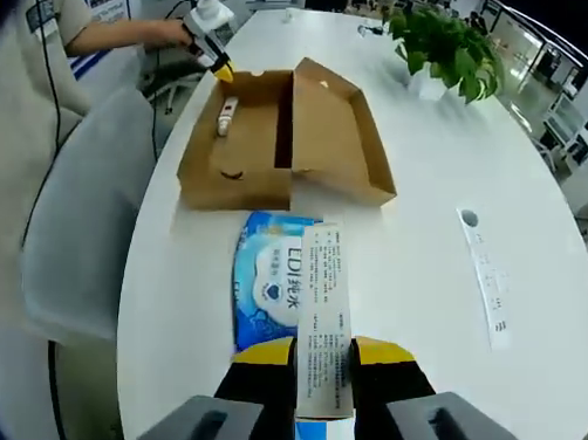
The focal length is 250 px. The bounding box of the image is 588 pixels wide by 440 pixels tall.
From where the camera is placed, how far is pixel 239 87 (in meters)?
0.47

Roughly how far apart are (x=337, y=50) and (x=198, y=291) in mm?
888

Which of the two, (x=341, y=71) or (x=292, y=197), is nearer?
(x=292, y=197)

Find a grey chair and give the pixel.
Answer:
[83, 211]

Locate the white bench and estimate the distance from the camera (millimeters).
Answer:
(441, 211), 385 millimeters

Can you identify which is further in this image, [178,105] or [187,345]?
[178,105]

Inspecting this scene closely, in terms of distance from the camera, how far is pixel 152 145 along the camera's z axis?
44.4 centimetres

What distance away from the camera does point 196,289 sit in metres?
0.31

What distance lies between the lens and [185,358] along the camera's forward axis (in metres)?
0.26

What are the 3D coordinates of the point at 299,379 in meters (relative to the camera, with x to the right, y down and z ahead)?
(0.000, 0.074, 0.098)

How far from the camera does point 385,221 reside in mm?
369

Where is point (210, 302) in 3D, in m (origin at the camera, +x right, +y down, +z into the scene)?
(-0.113, 0.106, 0.300)

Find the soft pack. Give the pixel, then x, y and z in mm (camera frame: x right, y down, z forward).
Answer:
[275, 282], at (-22, 71, 277)

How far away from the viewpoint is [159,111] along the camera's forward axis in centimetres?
173.4

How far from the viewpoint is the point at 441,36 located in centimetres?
39.7

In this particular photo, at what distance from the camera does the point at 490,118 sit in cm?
60.6

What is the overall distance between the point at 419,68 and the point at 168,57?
2.00 meters

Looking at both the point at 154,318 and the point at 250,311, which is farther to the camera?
the point at 154,318

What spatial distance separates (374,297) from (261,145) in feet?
1.07

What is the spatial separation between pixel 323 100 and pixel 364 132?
105 millimetres
